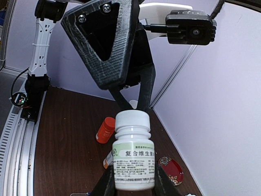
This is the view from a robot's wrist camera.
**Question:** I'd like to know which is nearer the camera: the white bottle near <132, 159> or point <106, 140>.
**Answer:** The white bottle near <132, 159>.

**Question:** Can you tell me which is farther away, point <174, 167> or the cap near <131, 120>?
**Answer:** Point <174, 167>.

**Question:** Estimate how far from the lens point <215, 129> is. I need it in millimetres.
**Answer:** Approx. 610 millimetres.

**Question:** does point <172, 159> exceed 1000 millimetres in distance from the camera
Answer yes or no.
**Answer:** No.

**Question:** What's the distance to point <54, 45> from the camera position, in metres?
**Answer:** Approx. 0.554 metres.

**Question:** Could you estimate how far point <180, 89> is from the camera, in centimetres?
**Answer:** Approx. 86.2 centimetres.

